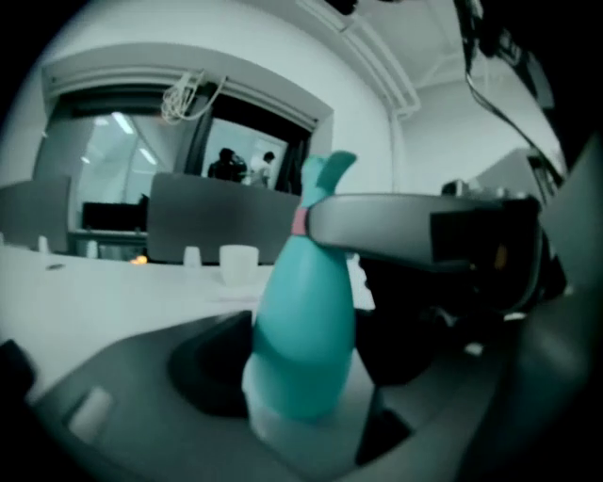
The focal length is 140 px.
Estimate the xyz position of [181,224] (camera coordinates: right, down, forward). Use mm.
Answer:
(-326, -48, 309)

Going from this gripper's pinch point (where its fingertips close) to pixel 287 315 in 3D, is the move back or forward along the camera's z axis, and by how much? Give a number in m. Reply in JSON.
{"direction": "back", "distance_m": 0.044}

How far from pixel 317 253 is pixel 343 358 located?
65 millimetres

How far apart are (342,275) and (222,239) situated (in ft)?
1.26

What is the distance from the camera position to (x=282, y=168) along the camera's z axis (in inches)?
45.14

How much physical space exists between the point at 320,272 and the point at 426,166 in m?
2.16

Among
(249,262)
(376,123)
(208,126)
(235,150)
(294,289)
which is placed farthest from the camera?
(376,123)

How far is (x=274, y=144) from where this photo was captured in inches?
42.58

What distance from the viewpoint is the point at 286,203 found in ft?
1.52

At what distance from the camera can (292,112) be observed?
2.546 ft

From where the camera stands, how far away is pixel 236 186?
37.1cm

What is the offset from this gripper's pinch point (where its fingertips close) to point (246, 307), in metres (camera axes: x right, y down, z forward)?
(-0.100, 0.052, 0.097)

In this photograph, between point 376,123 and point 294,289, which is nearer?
point 294,289

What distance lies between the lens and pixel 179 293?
197 millimetres

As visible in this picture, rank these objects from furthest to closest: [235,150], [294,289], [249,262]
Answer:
[235,150] > [249,262] > [294,289]

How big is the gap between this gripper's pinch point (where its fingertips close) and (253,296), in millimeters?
169

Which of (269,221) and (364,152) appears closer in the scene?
(269,221)

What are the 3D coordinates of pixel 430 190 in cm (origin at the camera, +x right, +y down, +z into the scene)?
(149.5, -61.4, 129.8)

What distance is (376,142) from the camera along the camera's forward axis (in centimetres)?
116.0

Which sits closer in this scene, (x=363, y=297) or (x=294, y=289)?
(x=294, y=289)

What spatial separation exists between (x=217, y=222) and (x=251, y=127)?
39.14 inches

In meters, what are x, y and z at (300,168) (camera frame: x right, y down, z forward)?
(-0.027, -0.547, 0.986)

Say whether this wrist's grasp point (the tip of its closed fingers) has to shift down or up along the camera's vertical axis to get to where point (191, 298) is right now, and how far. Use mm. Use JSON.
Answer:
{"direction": "down", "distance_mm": 41}

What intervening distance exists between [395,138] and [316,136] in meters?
1.27

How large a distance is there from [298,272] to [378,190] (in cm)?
141.7

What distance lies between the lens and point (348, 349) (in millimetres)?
67

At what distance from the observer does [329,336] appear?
0.06 m
